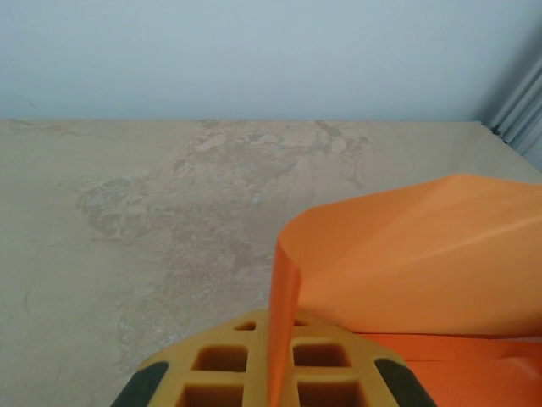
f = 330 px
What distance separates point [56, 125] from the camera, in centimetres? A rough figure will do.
39
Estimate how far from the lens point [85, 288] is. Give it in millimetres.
256
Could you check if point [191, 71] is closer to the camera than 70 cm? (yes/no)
Yes
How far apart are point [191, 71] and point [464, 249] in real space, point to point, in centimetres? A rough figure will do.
45
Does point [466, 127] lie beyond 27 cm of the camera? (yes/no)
Yes
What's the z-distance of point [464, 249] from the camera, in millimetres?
81
